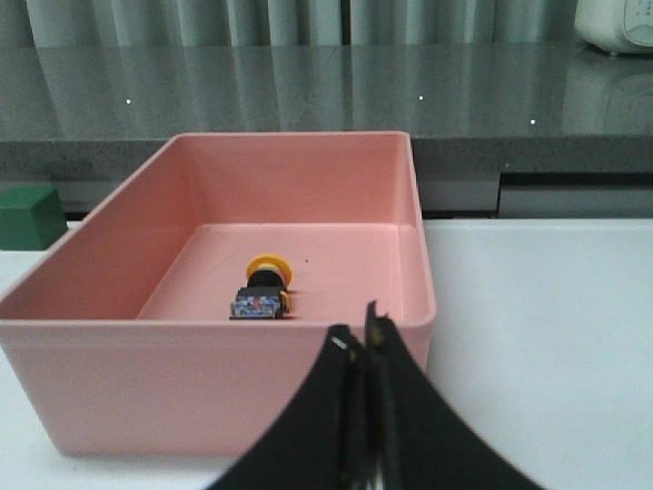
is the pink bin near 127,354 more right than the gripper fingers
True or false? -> False.
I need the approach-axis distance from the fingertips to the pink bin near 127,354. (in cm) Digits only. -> 14.9
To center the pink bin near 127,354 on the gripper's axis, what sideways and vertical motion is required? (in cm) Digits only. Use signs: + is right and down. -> [-12.3, 10.1]
